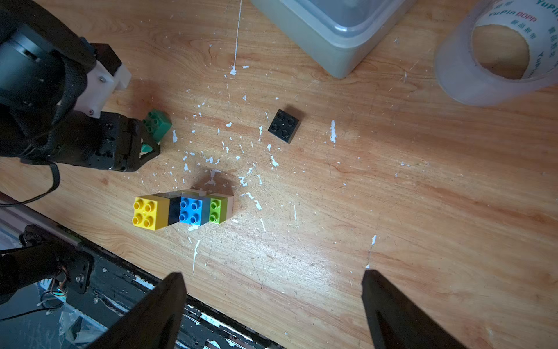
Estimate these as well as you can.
Looking down the gripper's axis, how far ahead of the tips is the square black brick? 19.5 cm
aim check on the square black brick, tolerance 4.8 cm
Answer yes or no. yes
